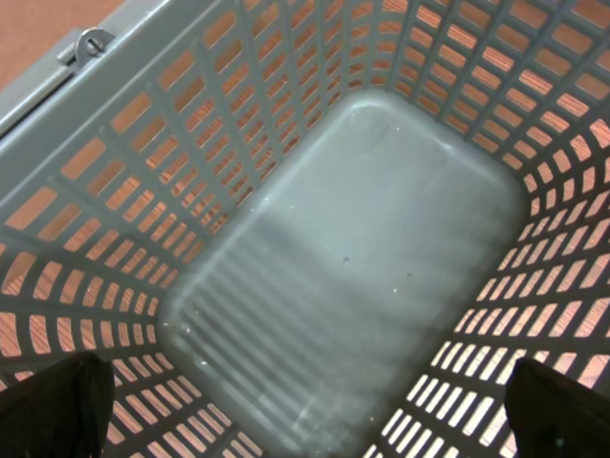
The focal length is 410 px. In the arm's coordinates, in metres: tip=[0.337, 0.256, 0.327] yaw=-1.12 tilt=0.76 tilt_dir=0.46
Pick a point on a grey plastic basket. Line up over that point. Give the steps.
Grey plastic basket: pixel (400, 171)
Spot straight below the gripper: (303, 364)
Error right in the image ≈ 0.102 m
Error up in the image ≈ 0.197 m
Image right, in the arm's axes = (cos(yaw), sin(yaw)) = (cos(-1.12), sin(-1.12)) = (0.436, -0.900)
Image up, in the arm's axes = (-sin(yaw), cos(yaw)) = (0.900, 0.436)
Move = error right · image right + error up · image up = 0.102 · (0.436, -0.900) + 0.197 · (0.900, 0.436) = (0.222, -0.006) m
Target = tip + move = (0.337, 0.256) + (0.222, -0.006) = (0.559, 0.250) m
Distance to move = √(0.222² + (-0.006)²) = 0.222 m
Already lined up (within 0.02 m)? 0.222 ≥ 0.02, so no
